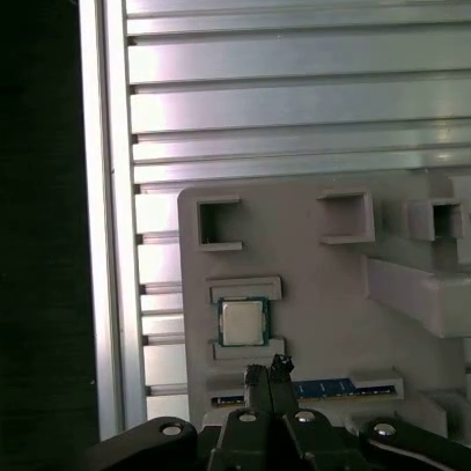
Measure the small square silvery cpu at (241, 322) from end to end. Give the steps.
Actual span ≈ 3.6 cm
Edge pixels: (219, 322), (267, 322)
Span in pixels = 267 - 219 = 48 px
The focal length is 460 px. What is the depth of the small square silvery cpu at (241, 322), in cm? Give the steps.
Depth = focal length * actual span / span in pixels = 460 * 3.6 / 48 = 34.5 cm
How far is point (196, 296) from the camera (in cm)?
35.8
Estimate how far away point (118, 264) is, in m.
0.366
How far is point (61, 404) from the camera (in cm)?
120.1
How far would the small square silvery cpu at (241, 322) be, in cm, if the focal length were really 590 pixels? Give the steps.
Depth = focal length * actual span / span in pixels = 590 * 3.6 / 48 = 44.2 cm
